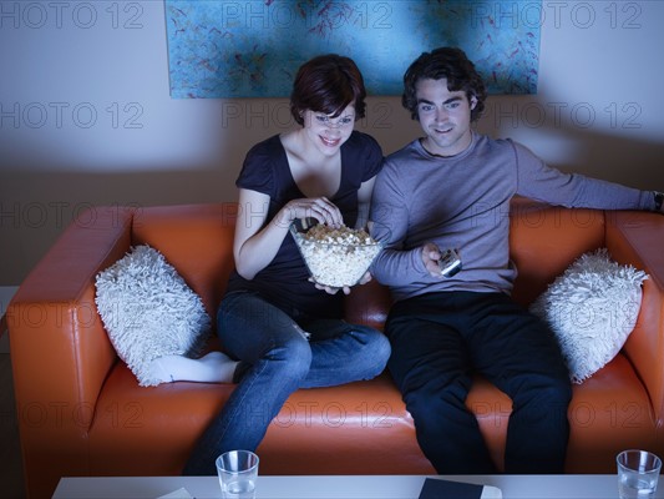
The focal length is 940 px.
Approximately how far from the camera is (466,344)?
233 centimetres

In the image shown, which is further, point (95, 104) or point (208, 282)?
point (95, 104)

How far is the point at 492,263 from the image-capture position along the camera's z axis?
2423 mm

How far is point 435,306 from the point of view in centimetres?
236

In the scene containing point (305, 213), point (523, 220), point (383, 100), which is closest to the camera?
point (305, 213)

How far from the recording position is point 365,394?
2.18 m

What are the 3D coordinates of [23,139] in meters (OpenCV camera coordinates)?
(-1.00, -0.36, 3.07)

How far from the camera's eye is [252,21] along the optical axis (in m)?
2.91

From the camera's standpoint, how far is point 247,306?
7.45 feet

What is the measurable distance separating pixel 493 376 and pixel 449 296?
10.0 inches

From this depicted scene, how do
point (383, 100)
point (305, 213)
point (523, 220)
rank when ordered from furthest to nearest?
1. point (383, 100)
2. point (523, 220)
3. point (305, 213)

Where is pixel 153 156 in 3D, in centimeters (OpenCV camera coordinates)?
(-58, -30, 308)

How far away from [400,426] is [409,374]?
0.39 feet

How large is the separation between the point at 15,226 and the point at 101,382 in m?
1.15

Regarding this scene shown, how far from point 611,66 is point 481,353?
3.94 ft

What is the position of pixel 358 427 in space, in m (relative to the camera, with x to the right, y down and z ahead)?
(0.06, 0.41, 2.16)

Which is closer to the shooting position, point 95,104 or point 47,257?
point 47,257

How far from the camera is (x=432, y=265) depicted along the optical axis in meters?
2.24

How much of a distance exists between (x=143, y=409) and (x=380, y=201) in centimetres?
78

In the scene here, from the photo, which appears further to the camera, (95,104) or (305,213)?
(95,104)

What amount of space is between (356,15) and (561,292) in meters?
1.11

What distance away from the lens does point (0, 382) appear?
3045 mm

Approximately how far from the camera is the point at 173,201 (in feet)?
10.3
